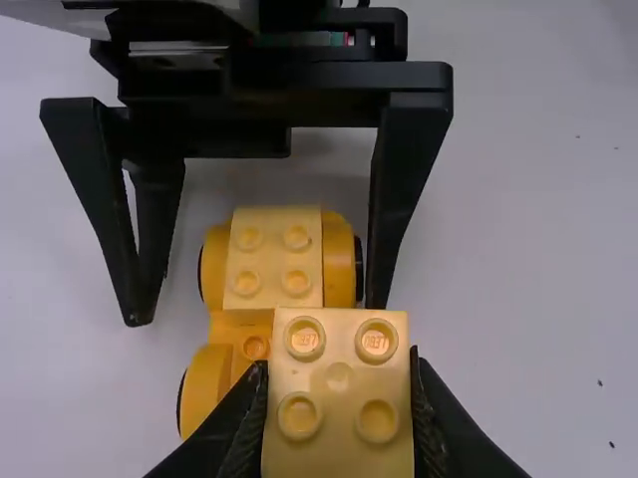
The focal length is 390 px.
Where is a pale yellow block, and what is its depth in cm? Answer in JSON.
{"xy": [273, 266], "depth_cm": 12.7}
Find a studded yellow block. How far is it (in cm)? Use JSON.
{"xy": [340, 417], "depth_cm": 8.3}
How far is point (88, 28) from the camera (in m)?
0.10
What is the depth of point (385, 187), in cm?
11.7
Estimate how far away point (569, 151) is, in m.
0.20
